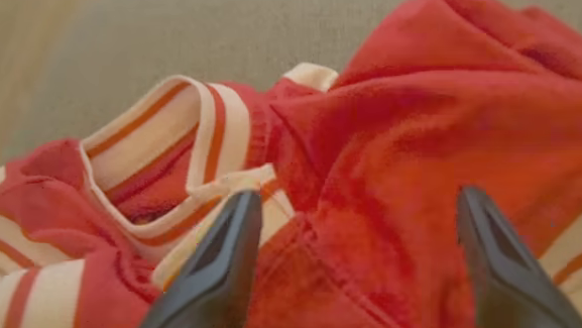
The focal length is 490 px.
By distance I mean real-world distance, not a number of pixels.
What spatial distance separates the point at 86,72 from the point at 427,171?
0.22 metres

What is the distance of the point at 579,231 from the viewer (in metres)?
0.11

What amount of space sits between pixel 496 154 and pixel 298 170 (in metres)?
0.06

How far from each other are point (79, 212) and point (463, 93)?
0.12 meters

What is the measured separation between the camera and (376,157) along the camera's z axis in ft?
0.41

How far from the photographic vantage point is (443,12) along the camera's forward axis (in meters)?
0.14

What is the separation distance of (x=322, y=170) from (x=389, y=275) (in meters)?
0.04

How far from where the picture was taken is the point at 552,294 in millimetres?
70

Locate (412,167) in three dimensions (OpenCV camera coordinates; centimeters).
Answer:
(3.1, 0.1, 12.2)

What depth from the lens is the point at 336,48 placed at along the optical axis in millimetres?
240

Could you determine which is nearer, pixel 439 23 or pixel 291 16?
pixel 439 23

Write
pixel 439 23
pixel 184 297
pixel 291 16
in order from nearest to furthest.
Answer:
pixel 184 297 < pixel 439 23 < pixel 291 16

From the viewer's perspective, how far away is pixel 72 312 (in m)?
0.13

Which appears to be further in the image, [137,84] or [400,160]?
[137,84]

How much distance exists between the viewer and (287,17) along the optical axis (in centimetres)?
26.0

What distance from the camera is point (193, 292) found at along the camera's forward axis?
81mm

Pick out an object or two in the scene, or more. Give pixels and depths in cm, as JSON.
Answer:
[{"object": "garment", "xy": [418, 108], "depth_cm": 12.4}]

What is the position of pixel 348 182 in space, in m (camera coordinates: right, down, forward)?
(0.015, 0.005, 0.128)
